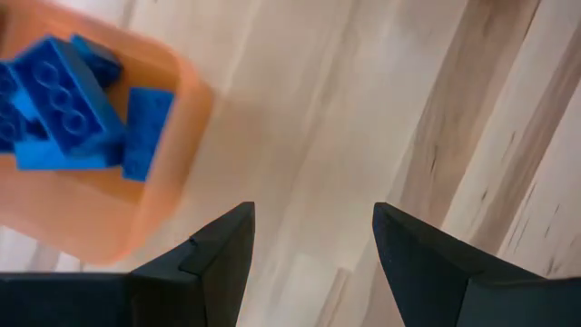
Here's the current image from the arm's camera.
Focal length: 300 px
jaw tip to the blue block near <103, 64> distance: 18.8cm
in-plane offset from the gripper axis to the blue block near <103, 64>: 14.0cm left, then 5.3cm up
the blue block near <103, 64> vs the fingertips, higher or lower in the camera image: higher
